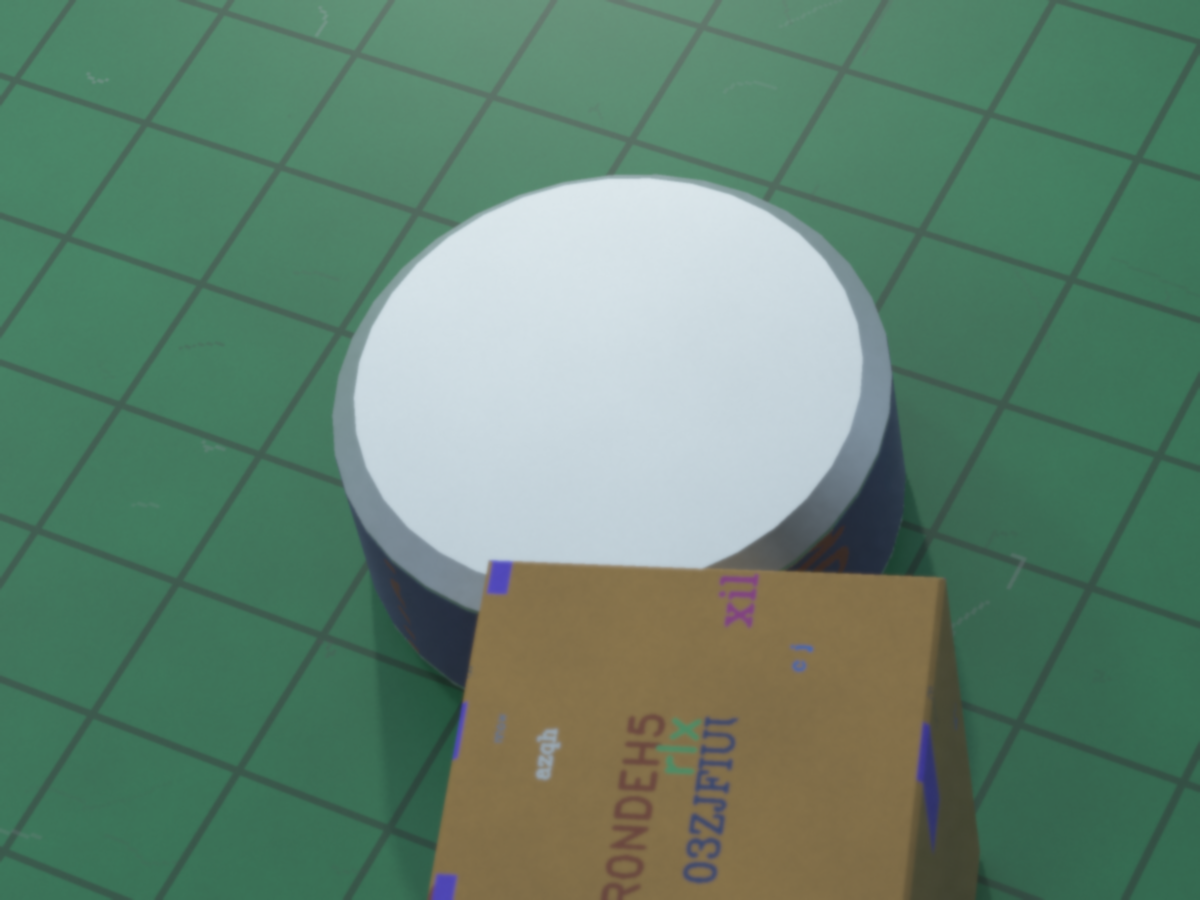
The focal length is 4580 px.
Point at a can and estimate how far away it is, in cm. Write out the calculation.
Location: (615, 401)
Edge pixels: (342, 482), (885, 334)
Size in pixels = sqrt((885 - 342)^2 + (482 - 334)^2) = 563 px
Real size: about 8.5 cm
Distance = focal length * real size / size in pixels = 4580 * 8.5 / 563 = 69.1 cm
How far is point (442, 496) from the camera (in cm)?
67.8
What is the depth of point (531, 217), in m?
0.707
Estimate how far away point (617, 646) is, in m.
0.613
